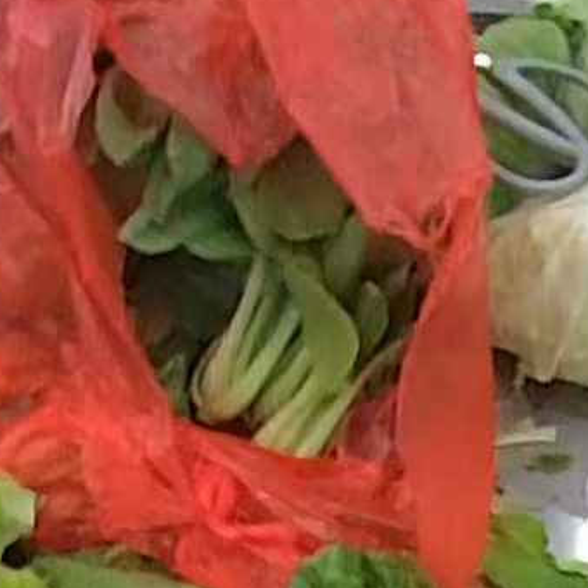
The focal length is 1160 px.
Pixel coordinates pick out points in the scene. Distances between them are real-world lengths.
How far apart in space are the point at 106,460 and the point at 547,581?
26.4cm

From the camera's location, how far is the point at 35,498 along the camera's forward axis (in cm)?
64.6

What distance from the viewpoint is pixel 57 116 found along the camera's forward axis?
0.588m

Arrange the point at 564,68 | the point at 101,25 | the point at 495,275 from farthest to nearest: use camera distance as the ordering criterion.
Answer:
the point at 564,68
the point at 495,275
the point at 101,25

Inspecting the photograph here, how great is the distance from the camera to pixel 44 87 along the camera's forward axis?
1.931 feet

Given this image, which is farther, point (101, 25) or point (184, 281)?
point (184, 281)

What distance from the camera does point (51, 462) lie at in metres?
0.657

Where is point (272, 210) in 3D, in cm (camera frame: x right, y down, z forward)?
(-1.1, -4.3, 62.0)

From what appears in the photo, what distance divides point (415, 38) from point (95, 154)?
19.5 cm

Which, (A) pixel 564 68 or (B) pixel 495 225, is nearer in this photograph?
(B) pixel 495 225

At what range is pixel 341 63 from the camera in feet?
2.054

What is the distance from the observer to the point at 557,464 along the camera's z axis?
0.728 metres

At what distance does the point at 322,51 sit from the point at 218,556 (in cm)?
27.9

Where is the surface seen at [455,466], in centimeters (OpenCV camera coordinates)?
(9.3, 9.9, 65.9)

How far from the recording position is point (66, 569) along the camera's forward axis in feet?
2.076

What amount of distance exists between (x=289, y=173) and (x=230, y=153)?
3.2cm

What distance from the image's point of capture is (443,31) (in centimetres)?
69.1

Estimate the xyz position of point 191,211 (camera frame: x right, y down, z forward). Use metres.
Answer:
(-0.053, -0.042, 0.610)

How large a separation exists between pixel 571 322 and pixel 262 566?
0.761 ft

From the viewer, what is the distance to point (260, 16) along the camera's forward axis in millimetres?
625

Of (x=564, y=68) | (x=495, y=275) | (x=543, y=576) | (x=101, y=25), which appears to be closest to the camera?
(x=101, y=25)

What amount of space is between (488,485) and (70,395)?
256mm

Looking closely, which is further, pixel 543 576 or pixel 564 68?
pixel 564 68
